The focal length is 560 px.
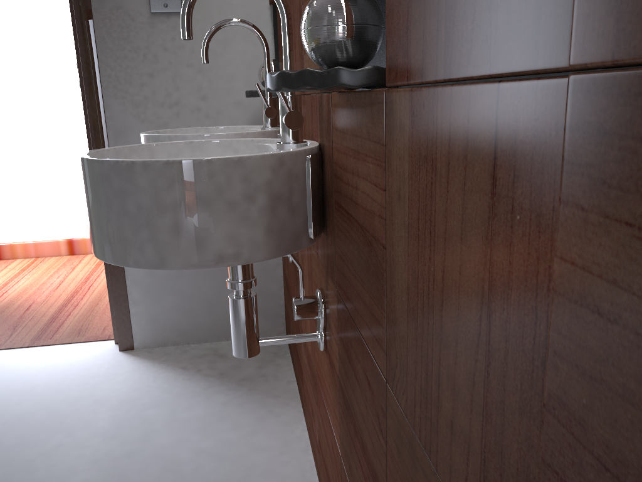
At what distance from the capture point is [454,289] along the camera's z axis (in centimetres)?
40

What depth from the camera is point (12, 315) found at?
260 cm

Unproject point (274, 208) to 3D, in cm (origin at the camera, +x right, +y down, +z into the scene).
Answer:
(-7, -5, 87)

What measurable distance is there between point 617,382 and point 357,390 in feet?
1.98

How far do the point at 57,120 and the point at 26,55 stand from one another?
1.32 ft

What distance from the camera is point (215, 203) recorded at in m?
0.82

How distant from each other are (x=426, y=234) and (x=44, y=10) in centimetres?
357

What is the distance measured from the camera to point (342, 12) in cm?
63

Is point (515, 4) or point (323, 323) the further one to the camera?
point (323, 323)

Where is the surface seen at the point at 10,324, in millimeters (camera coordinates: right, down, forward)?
(-1399, 374, 2504)

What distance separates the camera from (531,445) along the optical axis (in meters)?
0.30

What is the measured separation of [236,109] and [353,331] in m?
1.44

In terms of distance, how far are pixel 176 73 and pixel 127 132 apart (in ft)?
0.91

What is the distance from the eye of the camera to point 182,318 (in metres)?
2.21

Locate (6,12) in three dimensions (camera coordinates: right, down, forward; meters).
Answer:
(-1.84, -1.34, 3.25)

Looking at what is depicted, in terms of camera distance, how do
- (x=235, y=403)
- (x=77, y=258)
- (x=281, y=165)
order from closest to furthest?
(x=281, y=165), (x=235, y=403), (x=77, y=258)

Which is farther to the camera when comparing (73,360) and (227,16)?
(73,360)

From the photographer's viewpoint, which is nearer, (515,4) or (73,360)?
(515,4)

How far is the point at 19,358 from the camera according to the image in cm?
217

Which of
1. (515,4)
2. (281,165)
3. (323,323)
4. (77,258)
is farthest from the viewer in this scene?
(77,258)

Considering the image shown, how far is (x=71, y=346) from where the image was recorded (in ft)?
7.43

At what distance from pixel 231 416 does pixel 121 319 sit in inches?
28.0

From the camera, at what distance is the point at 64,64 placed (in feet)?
11.0
